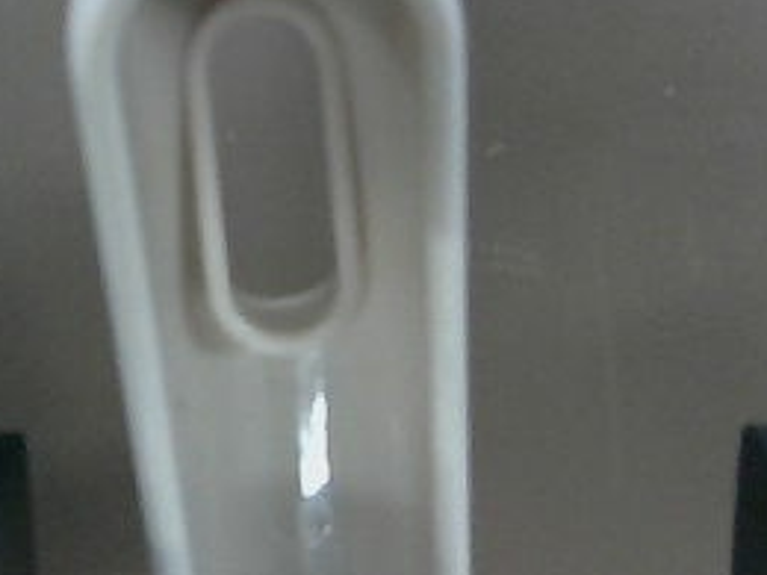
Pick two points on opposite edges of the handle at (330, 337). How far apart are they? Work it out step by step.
Actual size: about 5.2 cm
Endpoints: (115, 339), (460, 336)
Size in pixels = sqrt((460 - 115)^2 + (339 - 336)^2) = 345 px
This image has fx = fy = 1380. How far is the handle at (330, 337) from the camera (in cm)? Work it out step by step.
Depth = focal length * actual size / size in pixels = 1380 * 5.2 / 345 = 20.8 cm
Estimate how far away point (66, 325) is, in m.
0.21
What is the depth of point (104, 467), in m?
0.21
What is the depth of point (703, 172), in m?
0.21
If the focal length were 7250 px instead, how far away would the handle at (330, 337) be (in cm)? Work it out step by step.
Depth = focal length * actual size / size in pixels = 7250 * 5.2 / 345 = 109.3 cm
